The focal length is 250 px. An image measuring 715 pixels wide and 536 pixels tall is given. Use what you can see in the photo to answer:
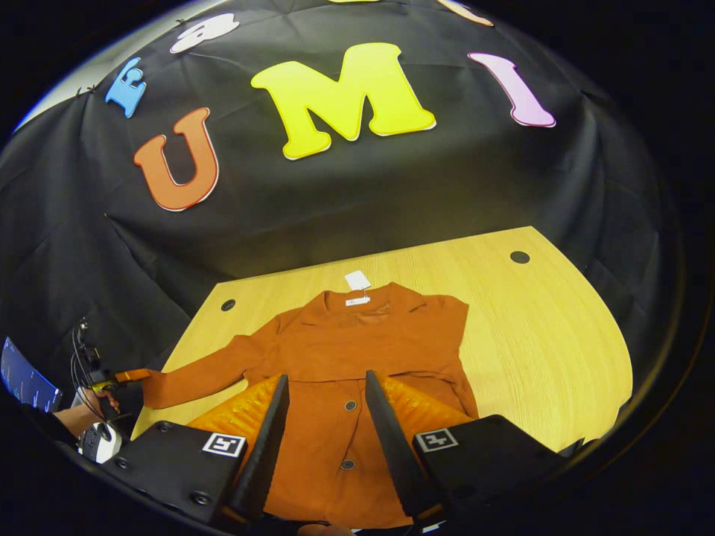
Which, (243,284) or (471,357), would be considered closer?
(471,357)

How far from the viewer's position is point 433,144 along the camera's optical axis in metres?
0.469

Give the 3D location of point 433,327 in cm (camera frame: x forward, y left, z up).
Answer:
(40.5, -13.9, -12.0)

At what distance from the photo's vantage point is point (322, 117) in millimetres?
433

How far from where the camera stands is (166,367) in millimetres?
463

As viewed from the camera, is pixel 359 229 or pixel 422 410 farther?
pixel 359 229

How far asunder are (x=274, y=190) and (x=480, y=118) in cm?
56.4

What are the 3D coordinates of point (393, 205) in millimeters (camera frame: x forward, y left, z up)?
(577, -94, 178)

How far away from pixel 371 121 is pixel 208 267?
698 mm

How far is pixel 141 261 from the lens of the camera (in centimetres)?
61.7

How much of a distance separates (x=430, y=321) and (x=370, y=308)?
13.9cm

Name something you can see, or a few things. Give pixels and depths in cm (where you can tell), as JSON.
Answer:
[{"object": "wooden table", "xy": [553, 336]}, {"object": "rust-orange buttoned garment", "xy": [337, 349], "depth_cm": 42.7}, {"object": "screen", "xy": [25, 383]}, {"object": "tabletop", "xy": [228, 305], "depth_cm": 65.4}]

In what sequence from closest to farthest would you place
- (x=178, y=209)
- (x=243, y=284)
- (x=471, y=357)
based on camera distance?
(x=471, y=357), (x=178, y=209), (x=243, y=284)

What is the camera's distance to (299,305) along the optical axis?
0.581 metres

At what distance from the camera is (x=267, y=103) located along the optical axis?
402 millimetres

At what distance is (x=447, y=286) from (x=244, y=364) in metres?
0.485

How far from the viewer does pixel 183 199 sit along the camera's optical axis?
0.512 m

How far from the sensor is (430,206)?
57.9cm
